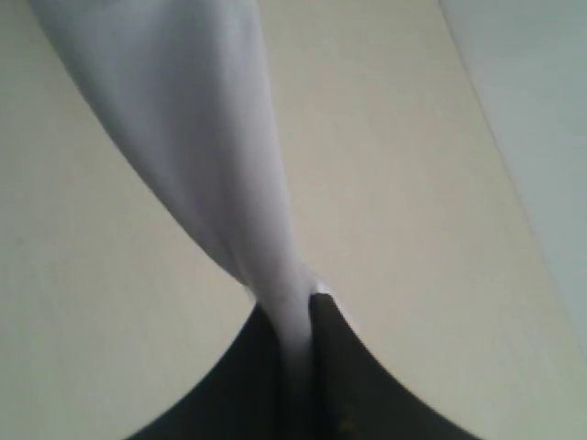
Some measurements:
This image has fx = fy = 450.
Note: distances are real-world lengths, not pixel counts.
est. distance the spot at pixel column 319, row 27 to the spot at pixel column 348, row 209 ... 19.2 centimetres
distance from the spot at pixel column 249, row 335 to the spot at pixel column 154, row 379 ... 29.2 centimetres
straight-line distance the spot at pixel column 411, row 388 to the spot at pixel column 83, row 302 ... 30.6 centimetres
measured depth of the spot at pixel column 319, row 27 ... 47.2 centimetres
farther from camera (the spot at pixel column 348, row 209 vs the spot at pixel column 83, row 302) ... The spot at pixel column 348, row 209
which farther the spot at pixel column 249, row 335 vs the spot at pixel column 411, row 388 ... The spot at pixel column 411, row 388
